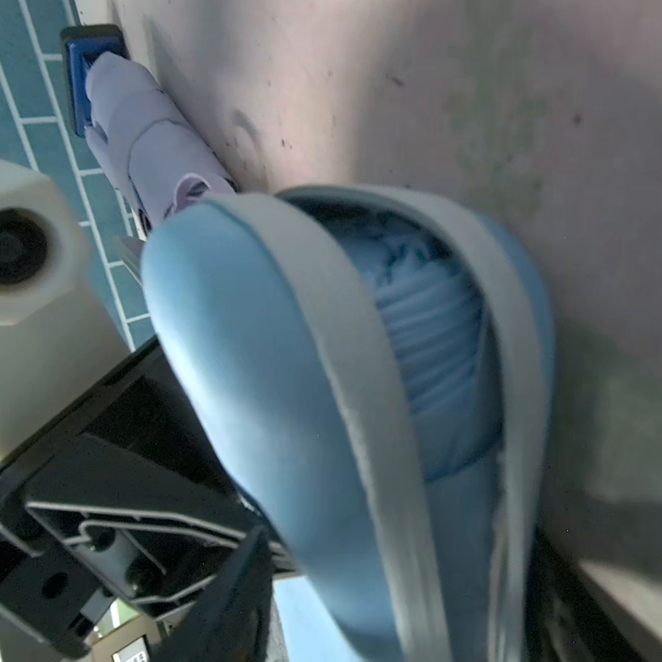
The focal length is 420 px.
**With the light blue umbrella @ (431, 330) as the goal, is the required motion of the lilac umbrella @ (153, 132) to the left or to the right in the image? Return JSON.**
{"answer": "right"}

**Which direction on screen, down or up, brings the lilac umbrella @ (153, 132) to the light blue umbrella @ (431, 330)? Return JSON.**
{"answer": "down"}

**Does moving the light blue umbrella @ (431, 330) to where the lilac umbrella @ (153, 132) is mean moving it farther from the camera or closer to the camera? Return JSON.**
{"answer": "farther"}

